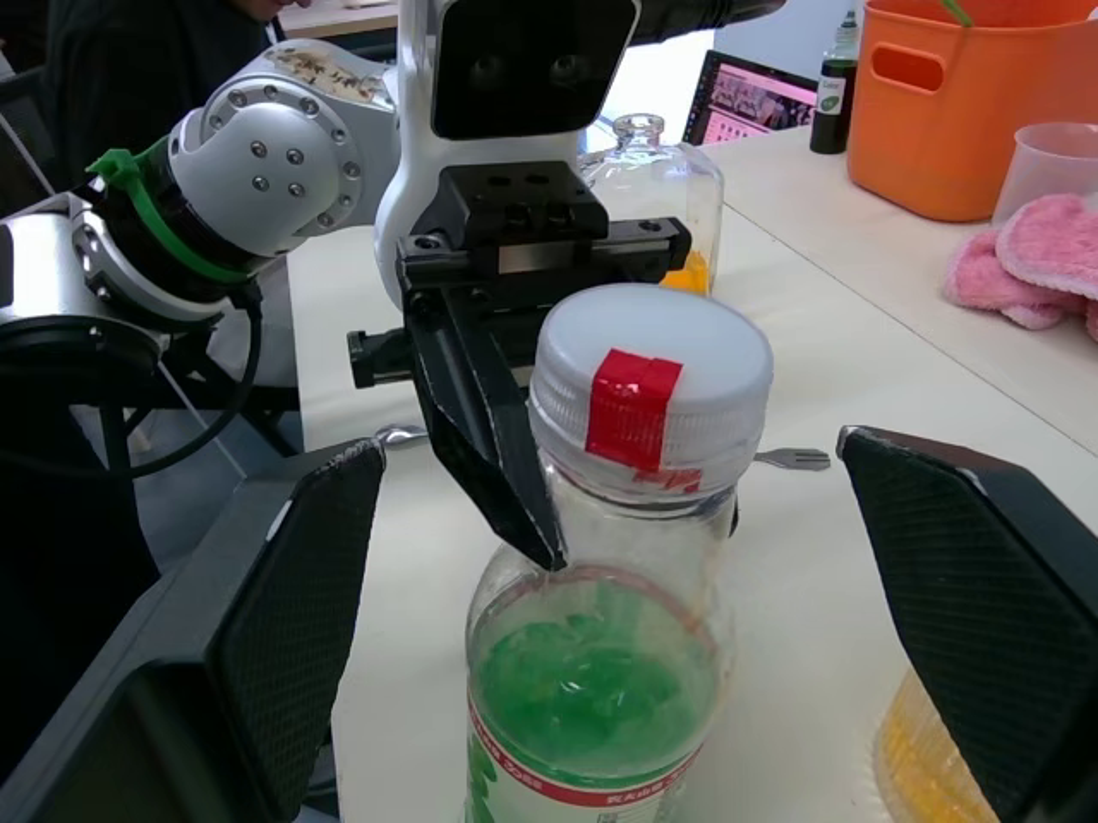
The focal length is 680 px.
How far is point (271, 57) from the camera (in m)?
0.228
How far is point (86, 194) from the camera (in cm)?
25.1
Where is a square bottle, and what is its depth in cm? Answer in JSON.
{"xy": [644, 170], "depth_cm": 38.3}
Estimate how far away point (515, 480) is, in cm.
12.2
